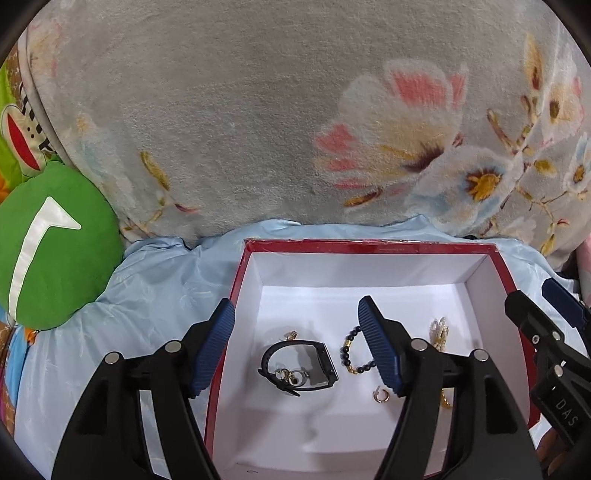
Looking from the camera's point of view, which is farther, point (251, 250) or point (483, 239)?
point (483, 239)

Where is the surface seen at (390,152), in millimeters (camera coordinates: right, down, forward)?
(112, -103, 240)

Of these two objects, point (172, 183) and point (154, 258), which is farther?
point (154, 258)

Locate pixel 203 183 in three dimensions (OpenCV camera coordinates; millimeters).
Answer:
(-124, -76, 287)

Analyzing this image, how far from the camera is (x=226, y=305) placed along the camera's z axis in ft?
0.362

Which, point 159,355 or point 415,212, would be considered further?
point 415,212

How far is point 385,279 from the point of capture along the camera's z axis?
282 millimetres

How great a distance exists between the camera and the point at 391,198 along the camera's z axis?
301 mm

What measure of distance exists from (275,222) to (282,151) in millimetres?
123

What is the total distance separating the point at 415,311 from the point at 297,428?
207 millimetres

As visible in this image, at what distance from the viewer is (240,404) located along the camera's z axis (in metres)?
0.188

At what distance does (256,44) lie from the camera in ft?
0.494

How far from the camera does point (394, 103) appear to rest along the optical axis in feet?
0.622

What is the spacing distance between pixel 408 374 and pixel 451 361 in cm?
2.1

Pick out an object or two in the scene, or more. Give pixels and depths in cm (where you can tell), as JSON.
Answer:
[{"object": "black rectangular smartwatch", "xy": [301, 364], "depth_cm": 23.1}, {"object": "plush grey floral blanket", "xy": [258, 109], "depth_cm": 20.8}, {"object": "round green felt cushion", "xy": [49, 247]}, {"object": "red-rimmed cardboard box", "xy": [369, 245], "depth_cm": 24.1}]

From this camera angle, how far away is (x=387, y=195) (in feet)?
0.973

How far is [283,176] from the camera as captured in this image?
0.281 m

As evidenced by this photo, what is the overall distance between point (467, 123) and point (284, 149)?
0.229 metres
